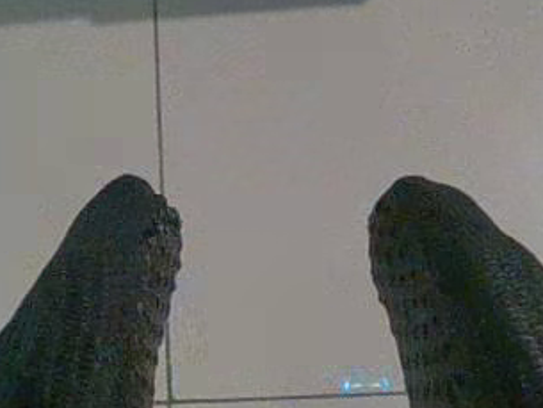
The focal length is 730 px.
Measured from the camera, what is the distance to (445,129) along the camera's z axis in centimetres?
69.2

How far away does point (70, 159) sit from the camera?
70.7 centimetres

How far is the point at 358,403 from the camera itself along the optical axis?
0.653 m

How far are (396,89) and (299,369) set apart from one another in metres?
0.278

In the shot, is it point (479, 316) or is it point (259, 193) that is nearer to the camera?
point (479, 316)

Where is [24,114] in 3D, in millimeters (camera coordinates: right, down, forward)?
(-254, -91, 716)

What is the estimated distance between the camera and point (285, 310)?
26.41 inches

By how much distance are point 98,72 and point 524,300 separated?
68.9 cm

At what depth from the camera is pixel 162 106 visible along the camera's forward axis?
2.327 ft

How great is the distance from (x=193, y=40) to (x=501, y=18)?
301 millimetres

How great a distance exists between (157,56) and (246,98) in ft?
0.336

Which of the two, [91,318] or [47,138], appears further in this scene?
[47,138]

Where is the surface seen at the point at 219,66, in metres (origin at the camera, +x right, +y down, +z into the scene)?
(-0.052, -0.137, 0.712)

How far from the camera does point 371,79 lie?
0.702 m

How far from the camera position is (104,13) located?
0.725 m

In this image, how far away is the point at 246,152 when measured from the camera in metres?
0.698

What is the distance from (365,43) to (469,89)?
0.353ft

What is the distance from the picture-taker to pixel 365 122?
2.284ft

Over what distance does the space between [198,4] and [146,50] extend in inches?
2.79

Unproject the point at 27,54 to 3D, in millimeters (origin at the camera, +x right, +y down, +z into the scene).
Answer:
(-254, -155, 725)
